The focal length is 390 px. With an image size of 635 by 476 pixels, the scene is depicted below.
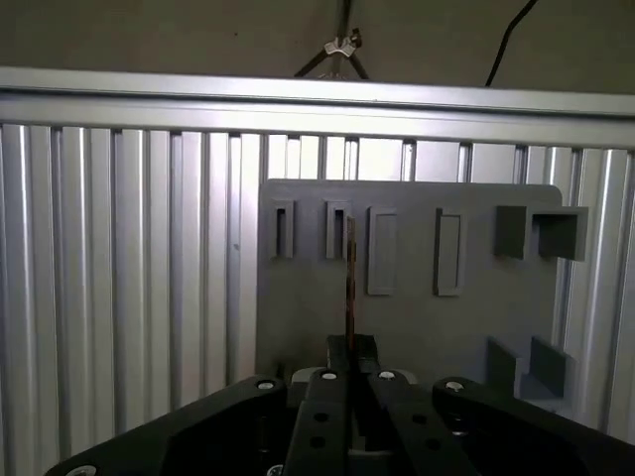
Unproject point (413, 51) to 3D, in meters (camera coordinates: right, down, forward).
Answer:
(0.241, -0.484, 0.985)

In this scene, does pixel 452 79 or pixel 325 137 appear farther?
pixel 452 79

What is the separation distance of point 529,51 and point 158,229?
42.80 inches

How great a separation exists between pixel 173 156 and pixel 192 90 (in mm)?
45

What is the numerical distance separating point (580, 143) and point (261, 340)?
0.860 ft

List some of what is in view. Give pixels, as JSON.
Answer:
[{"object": "memory stick", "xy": [349, 278]}]

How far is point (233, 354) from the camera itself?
278 millimetres

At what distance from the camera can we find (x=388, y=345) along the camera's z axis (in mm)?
272

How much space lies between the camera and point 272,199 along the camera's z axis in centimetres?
24.4

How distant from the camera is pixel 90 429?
10.99 inches

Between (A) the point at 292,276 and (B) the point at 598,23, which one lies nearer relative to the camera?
(A) the point at 292,276

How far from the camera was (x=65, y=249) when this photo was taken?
26.7 centimetres

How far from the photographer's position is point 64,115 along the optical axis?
10.21 inches

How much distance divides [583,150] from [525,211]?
89mm

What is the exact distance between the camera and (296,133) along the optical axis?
0.868ft

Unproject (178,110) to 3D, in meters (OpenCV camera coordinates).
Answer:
(-0.094, -0.088, 0.261)

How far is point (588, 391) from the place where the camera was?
0.941 feet

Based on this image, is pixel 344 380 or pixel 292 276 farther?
pixel 292 276
